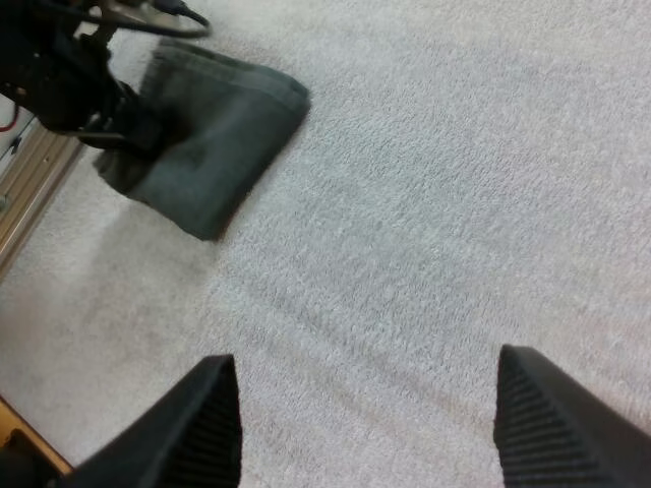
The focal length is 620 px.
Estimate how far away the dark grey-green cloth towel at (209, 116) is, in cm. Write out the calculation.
Physical size ≈ 15.2 cm
Opposite edges: (155, 208), (242, 62)
Apparent size = √((242 - 155)² + (208 - 62)²) = 170 px
Depth = focal length · physical size / apparent size = 620 · 15.2 / 170 = 55.4 cm
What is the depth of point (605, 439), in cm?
8.5
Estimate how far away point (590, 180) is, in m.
0.391
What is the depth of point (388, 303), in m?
0.417
